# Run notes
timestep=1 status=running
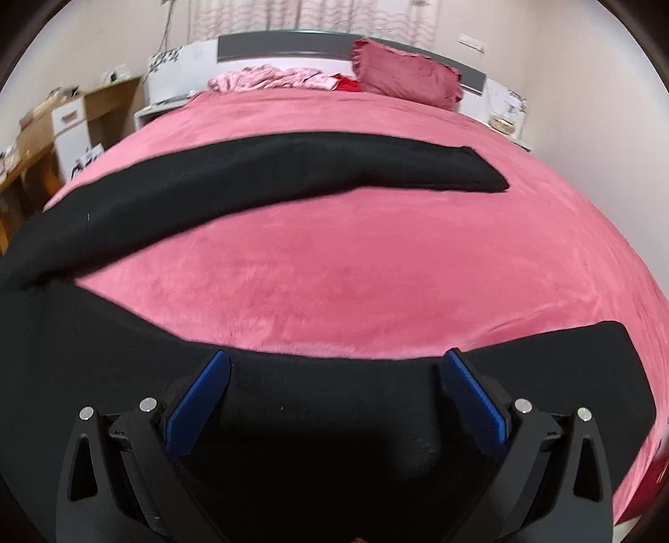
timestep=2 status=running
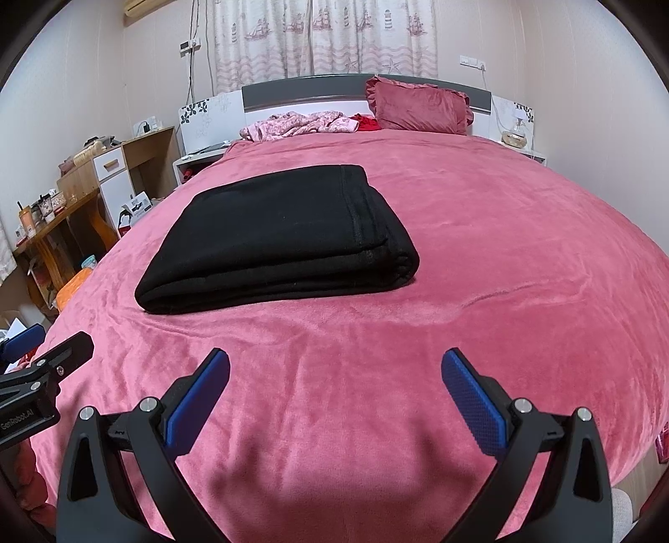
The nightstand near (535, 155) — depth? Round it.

1.40 meters

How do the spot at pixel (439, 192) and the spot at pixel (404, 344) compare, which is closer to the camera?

the spot at pixel (404, 344)

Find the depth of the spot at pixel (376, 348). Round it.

0.20 meters

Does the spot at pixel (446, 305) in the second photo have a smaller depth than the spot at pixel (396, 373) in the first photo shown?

no

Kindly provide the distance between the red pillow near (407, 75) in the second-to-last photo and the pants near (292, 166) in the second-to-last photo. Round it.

1.53 meters

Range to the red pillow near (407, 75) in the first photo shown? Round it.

1.13 meters

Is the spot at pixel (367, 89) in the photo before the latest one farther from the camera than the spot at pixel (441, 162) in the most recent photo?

yes

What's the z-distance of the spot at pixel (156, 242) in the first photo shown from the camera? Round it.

0.16 meters

